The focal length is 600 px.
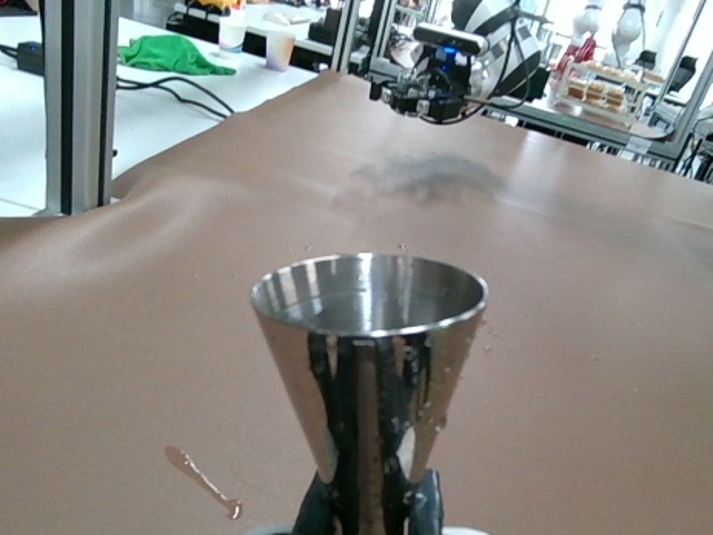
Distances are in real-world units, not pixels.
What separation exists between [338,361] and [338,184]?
0.737 metres

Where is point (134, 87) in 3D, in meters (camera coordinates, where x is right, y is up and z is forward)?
(-0.354, 0.289, 1.011)

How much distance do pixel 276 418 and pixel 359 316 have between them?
26.3cm

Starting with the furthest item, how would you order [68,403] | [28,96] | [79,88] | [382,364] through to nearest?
[28,96] > [79,88] > [68,403] > [382,364]

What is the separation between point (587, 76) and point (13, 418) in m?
2.451

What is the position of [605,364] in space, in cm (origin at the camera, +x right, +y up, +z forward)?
(23.6, -9.1, 54.0)

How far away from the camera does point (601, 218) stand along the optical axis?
997mm

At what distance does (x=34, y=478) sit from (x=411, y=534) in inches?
10.06

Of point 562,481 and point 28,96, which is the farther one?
point 28,96

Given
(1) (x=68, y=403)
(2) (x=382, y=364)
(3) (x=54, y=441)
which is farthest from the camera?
(1) (x=68, y=403)

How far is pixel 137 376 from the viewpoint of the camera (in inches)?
15.38

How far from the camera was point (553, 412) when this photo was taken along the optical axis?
454mm

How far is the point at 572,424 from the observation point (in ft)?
1.457

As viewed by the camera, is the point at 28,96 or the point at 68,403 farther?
the point at 28,96

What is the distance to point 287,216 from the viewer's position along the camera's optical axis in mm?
686

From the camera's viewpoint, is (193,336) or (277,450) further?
(193,336)

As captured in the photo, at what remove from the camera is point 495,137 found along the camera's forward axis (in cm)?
140.3

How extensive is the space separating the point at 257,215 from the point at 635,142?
191.9 cm

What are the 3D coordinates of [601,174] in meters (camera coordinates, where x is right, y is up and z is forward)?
(0.557, 0.210, 1.320)

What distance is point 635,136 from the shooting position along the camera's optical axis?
214.8 centimetres

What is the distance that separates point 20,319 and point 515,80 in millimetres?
772

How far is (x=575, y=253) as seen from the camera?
80.0 cm

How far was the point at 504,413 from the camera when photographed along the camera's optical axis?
17.26 inches
